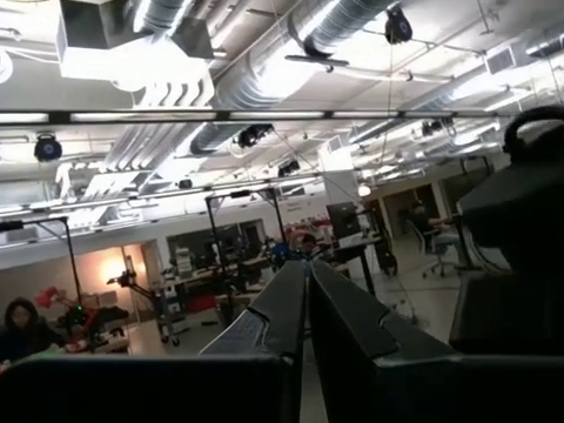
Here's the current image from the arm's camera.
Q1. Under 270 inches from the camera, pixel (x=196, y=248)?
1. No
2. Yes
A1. 2

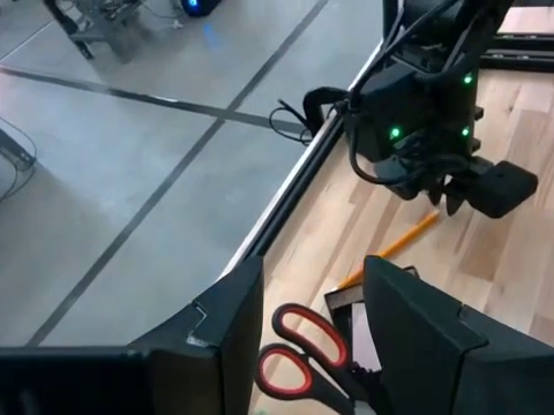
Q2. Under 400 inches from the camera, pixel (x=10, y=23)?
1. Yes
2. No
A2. 1

